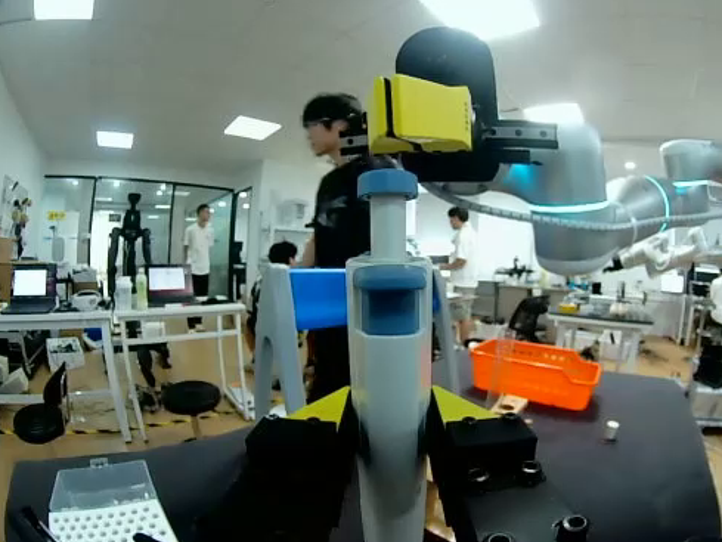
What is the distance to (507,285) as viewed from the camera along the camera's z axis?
395.9cm

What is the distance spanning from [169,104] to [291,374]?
3654 mm

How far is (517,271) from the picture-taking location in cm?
428.6

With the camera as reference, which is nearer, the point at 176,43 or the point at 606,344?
the point at 176,43

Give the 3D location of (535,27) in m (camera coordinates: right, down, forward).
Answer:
(1.122, -1.663, 1.383)

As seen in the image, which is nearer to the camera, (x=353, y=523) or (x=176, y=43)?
(x=353, y=523)

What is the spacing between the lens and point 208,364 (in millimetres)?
2711

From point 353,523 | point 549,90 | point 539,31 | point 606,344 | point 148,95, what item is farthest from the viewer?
point 606,344

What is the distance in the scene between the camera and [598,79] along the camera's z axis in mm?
1681

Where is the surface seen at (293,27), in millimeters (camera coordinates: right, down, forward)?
(-533, -1740, 1713)

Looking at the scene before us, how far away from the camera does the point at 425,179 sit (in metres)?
0.195

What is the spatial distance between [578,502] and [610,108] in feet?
11.143

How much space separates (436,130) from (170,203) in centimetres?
606.4

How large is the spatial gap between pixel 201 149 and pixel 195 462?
4908 mm

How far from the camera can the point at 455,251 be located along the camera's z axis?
3.185 meters

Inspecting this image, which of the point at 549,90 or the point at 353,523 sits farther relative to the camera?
the point at 549,90

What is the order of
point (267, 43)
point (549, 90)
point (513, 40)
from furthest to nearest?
point (549, 90)
point (267, 43)
point (513, 40)

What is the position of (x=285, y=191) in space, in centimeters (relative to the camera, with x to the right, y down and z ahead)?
(-127.1, -132.5, 503.4)

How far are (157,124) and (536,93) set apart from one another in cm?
430.2

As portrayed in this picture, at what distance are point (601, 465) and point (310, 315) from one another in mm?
465

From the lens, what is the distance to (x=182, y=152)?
13.675ft

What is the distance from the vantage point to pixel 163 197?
479.0cm

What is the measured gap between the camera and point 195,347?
314.2 cm
